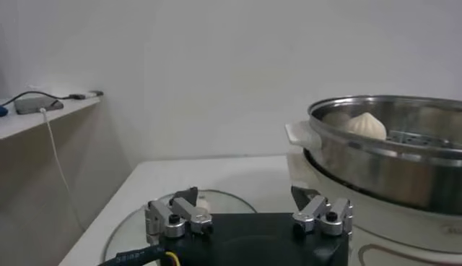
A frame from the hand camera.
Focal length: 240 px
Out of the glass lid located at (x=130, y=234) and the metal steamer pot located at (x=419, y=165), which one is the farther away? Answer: the glass lid
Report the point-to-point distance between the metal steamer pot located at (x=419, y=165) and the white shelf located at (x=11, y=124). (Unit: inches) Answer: roughly 25 inches
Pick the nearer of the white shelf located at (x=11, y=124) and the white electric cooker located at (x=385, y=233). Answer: the white electric cooker
